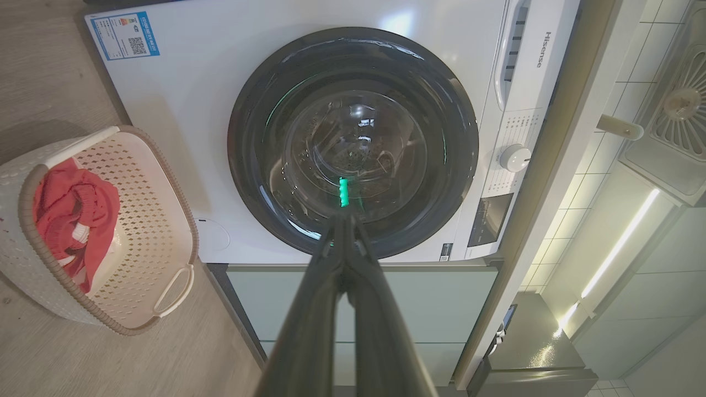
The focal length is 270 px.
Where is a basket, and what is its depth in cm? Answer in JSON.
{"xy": [123, 306], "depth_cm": 44.2}
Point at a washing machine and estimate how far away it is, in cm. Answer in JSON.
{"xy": [298, 95], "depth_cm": 48.7}
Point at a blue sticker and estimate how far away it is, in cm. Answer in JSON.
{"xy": [123, 31], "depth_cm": 44.5}
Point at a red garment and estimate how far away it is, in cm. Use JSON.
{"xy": [77, 199], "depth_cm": 36.2}
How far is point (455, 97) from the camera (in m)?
0.454
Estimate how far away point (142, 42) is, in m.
0.453
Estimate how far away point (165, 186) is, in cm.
48.9
